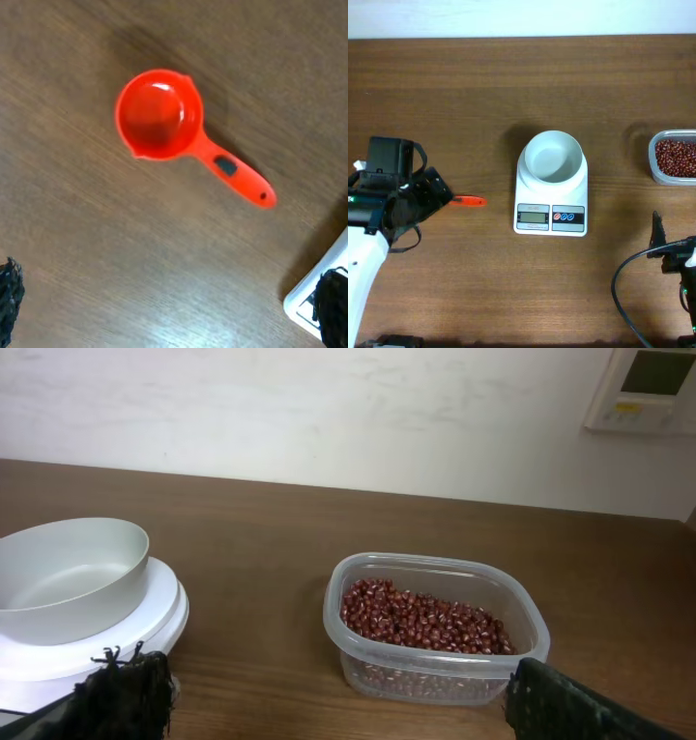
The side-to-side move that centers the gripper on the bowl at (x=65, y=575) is 25 cm to the left.
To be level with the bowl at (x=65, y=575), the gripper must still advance 20 cm.
